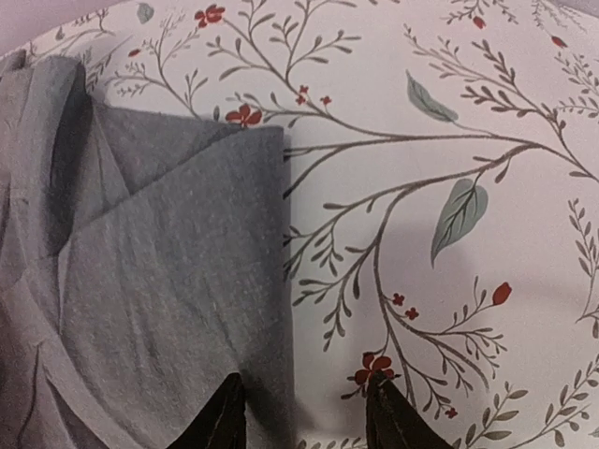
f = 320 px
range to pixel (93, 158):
5.2 in
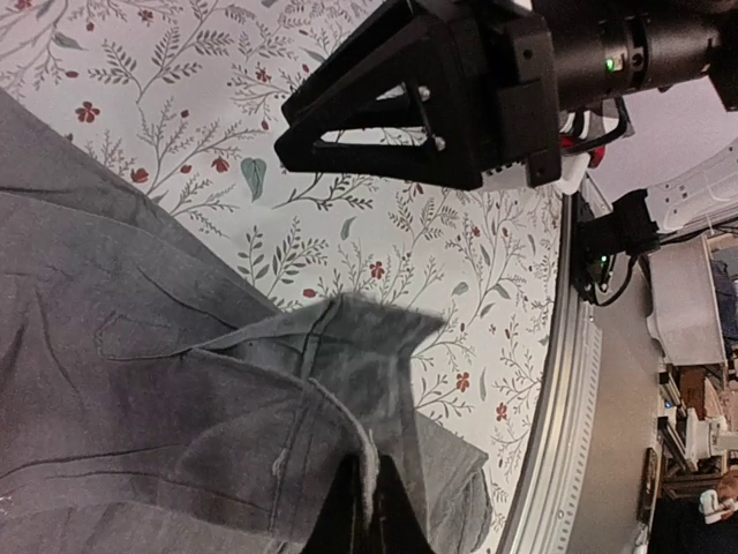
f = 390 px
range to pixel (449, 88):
4.4 in
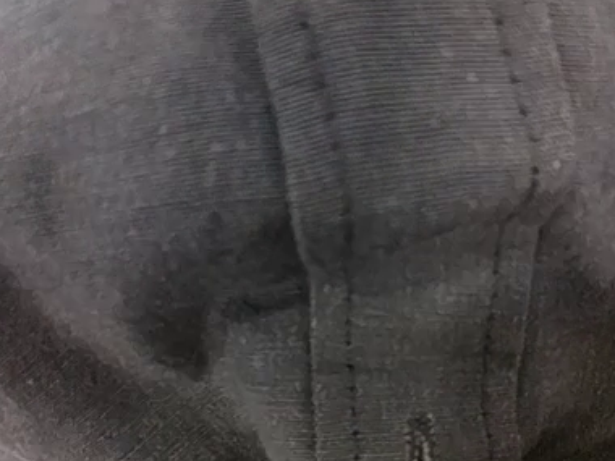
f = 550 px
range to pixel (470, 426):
2.4 in
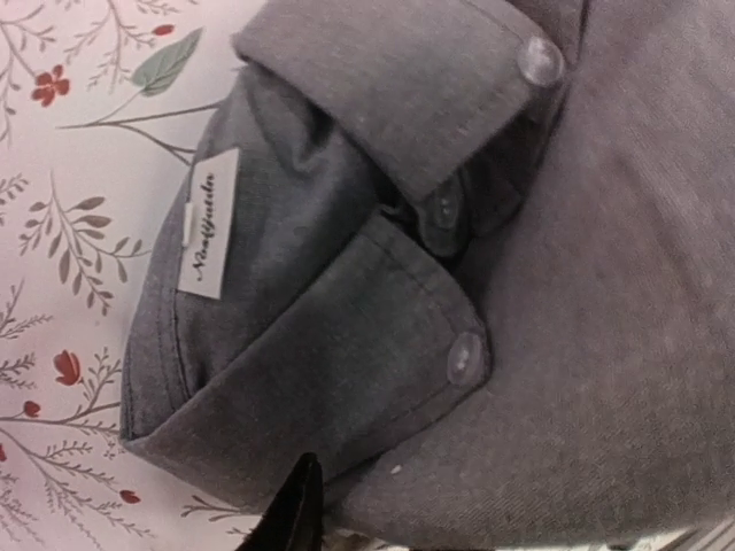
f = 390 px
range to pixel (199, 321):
3.4 in
